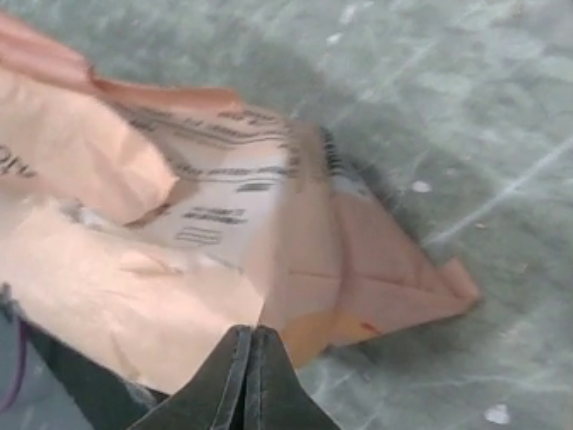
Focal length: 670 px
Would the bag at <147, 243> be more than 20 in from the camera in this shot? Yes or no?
No.
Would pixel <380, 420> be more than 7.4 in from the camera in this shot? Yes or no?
Yes.
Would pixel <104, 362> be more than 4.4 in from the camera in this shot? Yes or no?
Yes.
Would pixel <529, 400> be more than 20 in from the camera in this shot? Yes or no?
No.
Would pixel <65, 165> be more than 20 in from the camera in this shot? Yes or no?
No.
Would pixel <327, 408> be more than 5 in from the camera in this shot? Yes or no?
Yes.
